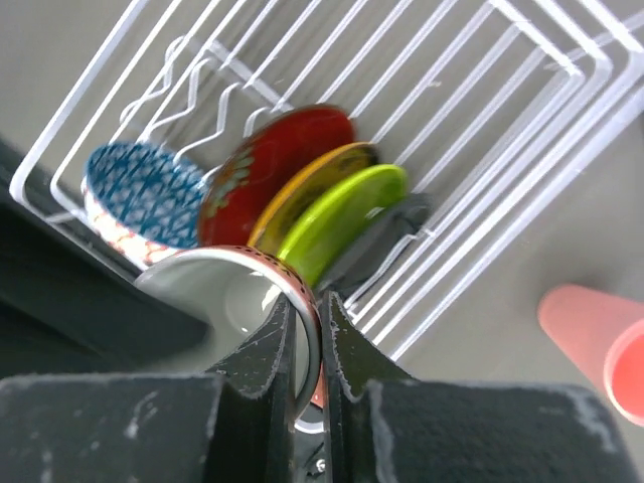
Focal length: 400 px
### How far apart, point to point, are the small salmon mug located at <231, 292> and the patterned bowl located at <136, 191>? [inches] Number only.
7.9

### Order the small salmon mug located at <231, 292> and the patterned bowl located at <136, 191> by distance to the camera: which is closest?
small salmon mug

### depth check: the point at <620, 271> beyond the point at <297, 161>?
Yes

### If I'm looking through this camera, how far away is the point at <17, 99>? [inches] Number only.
15.2

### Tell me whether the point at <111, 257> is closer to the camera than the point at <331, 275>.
No

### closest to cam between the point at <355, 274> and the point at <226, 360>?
point at <226, 360>

